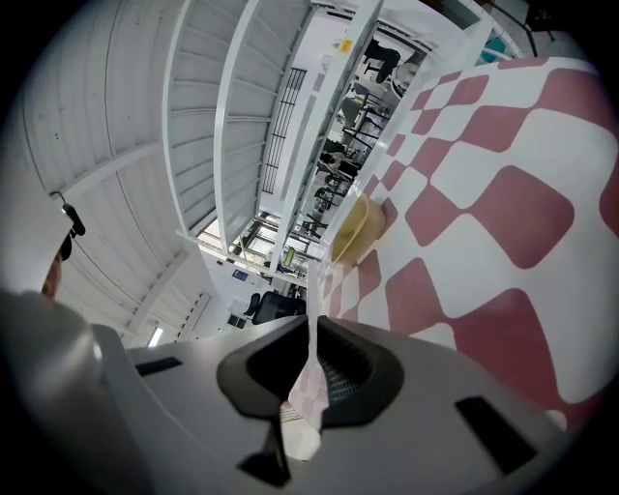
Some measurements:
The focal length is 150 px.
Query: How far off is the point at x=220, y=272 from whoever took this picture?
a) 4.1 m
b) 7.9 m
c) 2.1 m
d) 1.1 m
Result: a
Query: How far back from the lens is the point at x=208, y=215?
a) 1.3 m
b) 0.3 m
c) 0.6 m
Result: a
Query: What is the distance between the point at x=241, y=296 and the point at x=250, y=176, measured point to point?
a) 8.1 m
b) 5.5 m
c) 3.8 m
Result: c
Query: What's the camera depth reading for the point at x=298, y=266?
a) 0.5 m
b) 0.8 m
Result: a
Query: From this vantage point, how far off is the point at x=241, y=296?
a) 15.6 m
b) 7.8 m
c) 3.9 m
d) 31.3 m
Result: c
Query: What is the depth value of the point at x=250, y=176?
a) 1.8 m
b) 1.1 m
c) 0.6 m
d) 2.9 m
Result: b
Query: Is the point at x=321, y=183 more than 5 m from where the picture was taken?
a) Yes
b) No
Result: b
